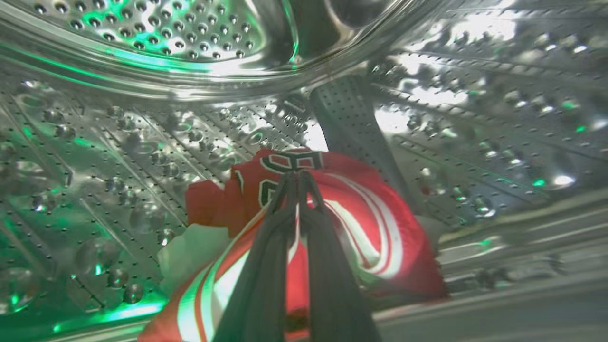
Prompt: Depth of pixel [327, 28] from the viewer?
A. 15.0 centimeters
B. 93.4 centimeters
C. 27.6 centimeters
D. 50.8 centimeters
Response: C

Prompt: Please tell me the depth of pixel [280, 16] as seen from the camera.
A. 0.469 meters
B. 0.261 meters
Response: B

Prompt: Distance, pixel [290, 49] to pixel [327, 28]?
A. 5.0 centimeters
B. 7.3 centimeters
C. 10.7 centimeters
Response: A

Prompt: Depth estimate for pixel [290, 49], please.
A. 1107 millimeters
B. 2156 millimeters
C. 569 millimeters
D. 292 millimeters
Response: D

